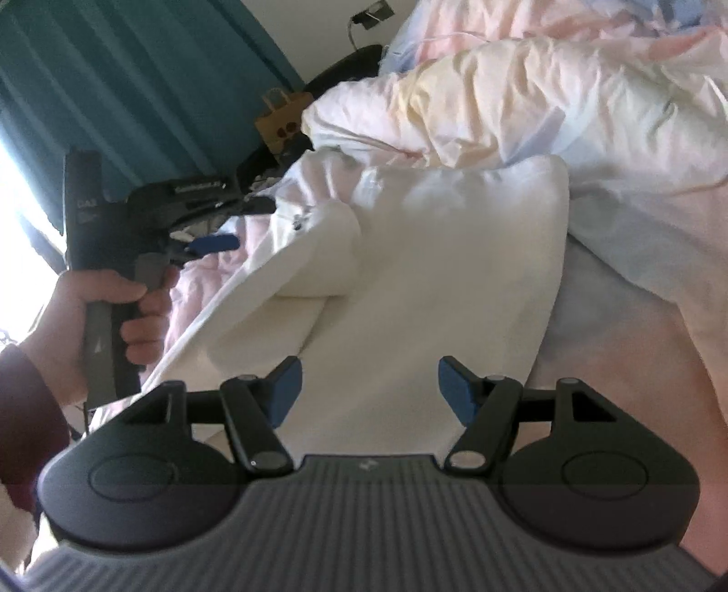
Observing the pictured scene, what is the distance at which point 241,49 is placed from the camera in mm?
1363

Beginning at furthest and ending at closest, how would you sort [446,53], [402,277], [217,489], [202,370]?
[446,53] > [402,277] > [202,370] > [217,489]

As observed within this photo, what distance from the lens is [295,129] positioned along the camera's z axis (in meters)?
1.350

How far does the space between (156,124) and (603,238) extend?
1.650m

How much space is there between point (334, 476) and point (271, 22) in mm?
1965

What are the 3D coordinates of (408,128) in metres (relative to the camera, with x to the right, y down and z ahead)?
(0.047, -0.205, 0.411)

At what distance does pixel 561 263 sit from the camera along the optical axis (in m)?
0.184

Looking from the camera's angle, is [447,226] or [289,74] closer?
[447,226]

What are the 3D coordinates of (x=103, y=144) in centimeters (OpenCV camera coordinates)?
(-116.1, -60.6, 102.6)

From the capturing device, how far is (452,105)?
341 mm

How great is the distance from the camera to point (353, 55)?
48.84 inches

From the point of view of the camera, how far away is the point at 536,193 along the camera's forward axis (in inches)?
8.77

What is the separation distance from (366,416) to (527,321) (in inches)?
4.11

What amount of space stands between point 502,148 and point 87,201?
385 mm

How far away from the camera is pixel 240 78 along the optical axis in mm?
1398

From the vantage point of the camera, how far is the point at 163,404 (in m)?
0.074

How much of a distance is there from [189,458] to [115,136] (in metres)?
1.629

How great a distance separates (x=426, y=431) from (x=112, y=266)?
23.9 centimetres

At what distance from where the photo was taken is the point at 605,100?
7.98 inches

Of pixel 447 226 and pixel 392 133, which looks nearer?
pixel 447 226

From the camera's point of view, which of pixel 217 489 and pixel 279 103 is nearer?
pixel 217 489

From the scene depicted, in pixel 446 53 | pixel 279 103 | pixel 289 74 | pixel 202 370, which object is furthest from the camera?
pixel 289 74

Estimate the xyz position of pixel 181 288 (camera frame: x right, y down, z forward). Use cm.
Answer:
(-29.1, 0.7, 46.0)
